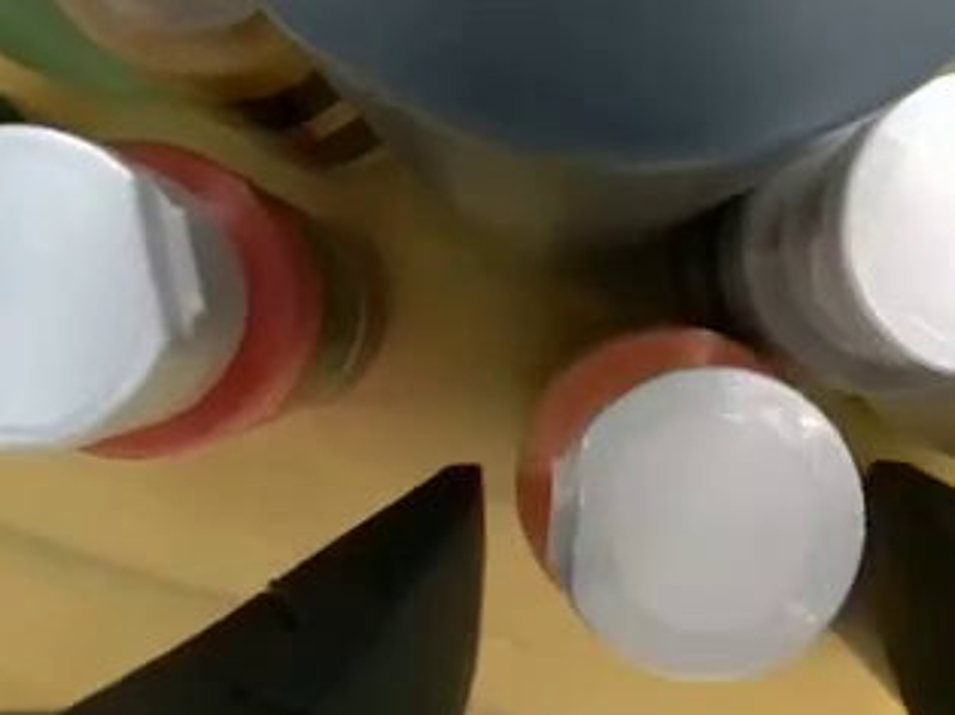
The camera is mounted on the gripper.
If the items were listed from top to bottom as they appear in the image, would the red bottle at pixel (34,296) come before the white cap at pixel (701,521)?
yes
Scanning the picture left to right like English text, which would you reach first, the white cap at pixel (701,521) or the red bottle at pixel (34,296)?
the red bottle
If a scanner moves across this frame left to right, which of the white cap at pixel (701,521) or the red bottle at pixel (34,296) gets scanned earlier?
the red bottle
